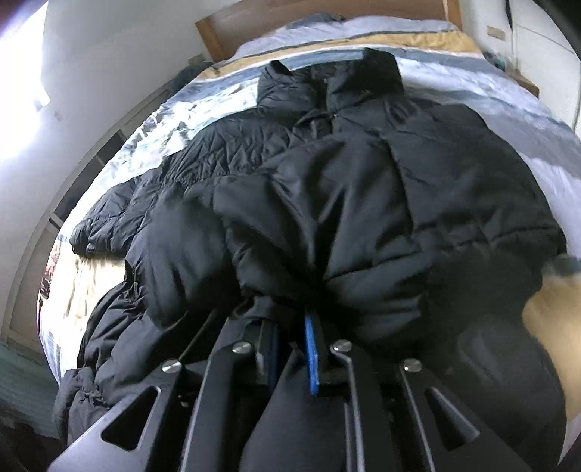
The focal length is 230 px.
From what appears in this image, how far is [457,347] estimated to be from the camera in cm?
9.1

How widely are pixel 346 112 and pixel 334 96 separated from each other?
58mm

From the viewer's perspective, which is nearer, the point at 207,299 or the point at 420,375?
the point at 420,375

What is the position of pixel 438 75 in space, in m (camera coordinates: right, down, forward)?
(0.410, -0.451, 0.420)

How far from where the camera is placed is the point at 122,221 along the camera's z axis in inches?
11.87

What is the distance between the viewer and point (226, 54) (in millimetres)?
1321

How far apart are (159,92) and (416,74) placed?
6.187ft

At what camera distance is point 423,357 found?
9.6 cm

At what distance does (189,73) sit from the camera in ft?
4.267

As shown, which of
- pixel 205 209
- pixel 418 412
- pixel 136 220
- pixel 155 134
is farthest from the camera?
pixel 155 134

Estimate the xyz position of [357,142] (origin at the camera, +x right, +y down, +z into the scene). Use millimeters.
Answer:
(48, -67, 150)

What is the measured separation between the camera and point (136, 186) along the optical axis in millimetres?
384

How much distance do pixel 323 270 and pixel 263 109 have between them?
328 mm

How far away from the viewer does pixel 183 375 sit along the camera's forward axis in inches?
2.33

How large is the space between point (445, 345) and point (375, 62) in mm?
445

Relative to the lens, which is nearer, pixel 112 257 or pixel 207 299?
pixel 207 299

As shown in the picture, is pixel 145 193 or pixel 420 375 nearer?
pixel 420 375

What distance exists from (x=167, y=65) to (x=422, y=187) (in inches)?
86.80

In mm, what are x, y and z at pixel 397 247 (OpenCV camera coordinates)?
(56, 6, 112)

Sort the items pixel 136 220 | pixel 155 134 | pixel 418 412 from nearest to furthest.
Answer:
pixel 418 412 → pixel 136 220 → pixel 155 134

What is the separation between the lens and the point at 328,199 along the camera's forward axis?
0.429 ft

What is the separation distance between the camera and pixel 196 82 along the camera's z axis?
104.1cm

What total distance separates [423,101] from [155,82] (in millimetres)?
2014
